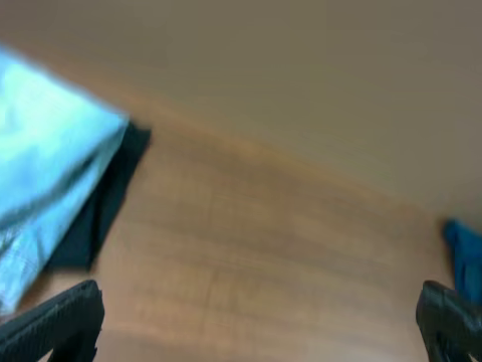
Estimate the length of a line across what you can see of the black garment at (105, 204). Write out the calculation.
Physical span ≈ 4.2 cm
Edge pixels: (90, 195), (118, 212)
Span in the image = sqrt((118 - 90)^2 + (212 - 195)^2) = 33 px
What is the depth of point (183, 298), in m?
0.411
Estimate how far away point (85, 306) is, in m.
0.087
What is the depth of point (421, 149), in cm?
62.3
